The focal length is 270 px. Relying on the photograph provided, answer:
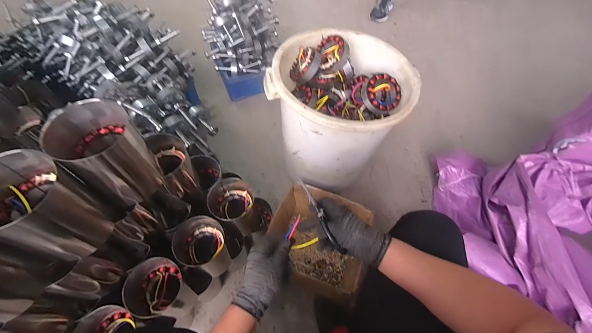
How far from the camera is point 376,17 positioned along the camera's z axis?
1.757 metres

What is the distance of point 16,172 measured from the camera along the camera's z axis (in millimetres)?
411

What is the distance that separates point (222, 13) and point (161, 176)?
84.1cm

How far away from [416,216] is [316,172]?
1.365 feet

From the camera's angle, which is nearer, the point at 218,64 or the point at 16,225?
the point at 16,225

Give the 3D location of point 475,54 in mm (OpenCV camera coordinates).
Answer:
(1147, -721, 1710)

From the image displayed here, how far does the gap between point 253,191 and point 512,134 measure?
1.329 meters

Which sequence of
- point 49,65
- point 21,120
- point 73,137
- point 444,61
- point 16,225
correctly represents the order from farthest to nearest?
point 444,61 > point 49,65 > point 21,120 > point 73,137 > point 16,225

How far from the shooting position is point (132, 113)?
2.273 ft

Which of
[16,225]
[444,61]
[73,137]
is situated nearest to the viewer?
[16,225]

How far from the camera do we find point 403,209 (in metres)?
1.068

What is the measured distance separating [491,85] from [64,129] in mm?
1986

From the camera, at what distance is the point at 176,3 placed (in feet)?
4.890

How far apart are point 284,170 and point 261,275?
709 mm

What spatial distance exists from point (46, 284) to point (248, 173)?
72.4cm

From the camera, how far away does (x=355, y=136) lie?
71.1 cm

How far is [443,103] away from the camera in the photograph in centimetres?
143.1

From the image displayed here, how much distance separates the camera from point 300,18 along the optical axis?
1802 millimetres

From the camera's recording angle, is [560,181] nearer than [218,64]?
Yes

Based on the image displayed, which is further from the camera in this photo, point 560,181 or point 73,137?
point 560,181

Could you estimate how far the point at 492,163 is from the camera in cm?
120.1

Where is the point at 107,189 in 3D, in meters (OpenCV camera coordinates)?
(-0.335, 0.041, 0.474)

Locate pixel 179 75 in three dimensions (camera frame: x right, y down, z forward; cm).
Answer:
(-45.3, -35.7, 104.0)
